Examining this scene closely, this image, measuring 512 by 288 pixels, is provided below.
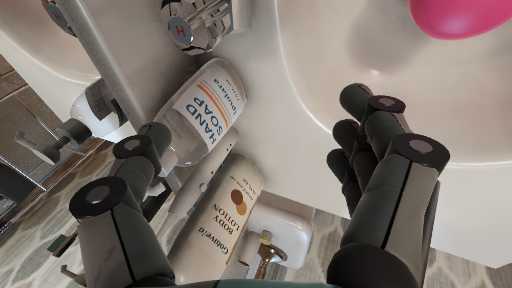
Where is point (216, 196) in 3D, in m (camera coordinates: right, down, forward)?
(-0.060, 0.080, 0.352)

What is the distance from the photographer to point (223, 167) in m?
0.398

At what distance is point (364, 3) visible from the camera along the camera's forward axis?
0.279 metres

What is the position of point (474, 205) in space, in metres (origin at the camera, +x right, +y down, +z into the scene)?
(0.270, 0.076, 0.286)

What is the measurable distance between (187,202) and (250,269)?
0.932 meters

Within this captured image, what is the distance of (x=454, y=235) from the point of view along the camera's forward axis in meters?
0.339

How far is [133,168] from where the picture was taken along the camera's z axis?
0.301 feet

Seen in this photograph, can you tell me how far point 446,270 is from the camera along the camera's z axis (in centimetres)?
102.6

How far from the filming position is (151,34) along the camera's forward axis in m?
0.228

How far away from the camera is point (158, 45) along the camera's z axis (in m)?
0.240

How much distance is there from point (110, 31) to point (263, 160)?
276 mm

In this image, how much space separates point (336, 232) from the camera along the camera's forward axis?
1.159 metres

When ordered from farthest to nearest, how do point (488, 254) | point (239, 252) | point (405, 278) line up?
point (239, 252) > point (488, 254) > point (405, 278)

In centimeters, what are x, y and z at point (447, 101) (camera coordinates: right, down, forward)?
(23.4, -5.2, 28.2)

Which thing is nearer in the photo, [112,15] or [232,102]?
[112,15]

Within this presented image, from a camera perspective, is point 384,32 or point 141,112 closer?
point 141,112

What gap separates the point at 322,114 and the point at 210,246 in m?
0.236

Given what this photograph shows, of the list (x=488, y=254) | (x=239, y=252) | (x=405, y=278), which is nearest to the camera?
(x=405, y=278)

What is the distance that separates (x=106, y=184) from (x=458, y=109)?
35.8 cm

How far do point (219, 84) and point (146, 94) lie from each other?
0.253 feet

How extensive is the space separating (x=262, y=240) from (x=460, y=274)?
962mm

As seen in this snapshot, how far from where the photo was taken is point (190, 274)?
0.299 metres
